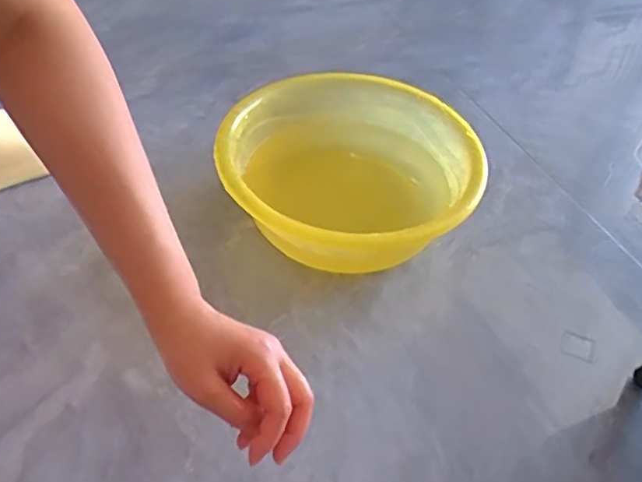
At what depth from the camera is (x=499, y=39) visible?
102.3cm

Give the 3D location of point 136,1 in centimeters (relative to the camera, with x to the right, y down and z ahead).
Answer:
(-31.4, -40.8, 103.0)

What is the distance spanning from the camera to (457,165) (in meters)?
0.670

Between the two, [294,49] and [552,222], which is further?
[294,49]

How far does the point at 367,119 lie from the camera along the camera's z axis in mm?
729

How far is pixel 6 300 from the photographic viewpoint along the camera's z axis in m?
0.610

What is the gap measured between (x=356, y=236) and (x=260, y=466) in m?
0.219

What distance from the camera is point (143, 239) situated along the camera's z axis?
1.315ft

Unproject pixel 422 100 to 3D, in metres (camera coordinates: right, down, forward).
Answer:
(0.119, -0.166, 0.708)

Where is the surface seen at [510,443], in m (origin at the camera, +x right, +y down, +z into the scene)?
(0.171, 0.182, 0.539)

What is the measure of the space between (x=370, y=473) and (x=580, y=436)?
201mm

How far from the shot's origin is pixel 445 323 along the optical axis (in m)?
0.624

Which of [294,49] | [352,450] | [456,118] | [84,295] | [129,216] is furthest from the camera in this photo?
[294,49]

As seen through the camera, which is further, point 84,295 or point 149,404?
point 84,295

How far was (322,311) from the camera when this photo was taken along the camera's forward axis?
2.008ft

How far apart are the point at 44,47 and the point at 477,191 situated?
0.414 m

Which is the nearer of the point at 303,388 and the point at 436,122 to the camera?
the point at 303,388

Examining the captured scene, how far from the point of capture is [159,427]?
0.528 m

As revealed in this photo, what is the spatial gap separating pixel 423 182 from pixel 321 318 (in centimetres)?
20.3

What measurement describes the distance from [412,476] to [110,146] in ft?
1.178

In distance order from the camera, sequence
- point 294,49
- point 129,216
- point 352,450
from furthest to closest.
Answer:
point 294,49
point 352,450
point 129,216

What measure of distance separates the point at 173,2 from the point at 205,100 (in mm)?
299

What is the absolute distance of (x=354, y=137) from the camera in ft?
2.372
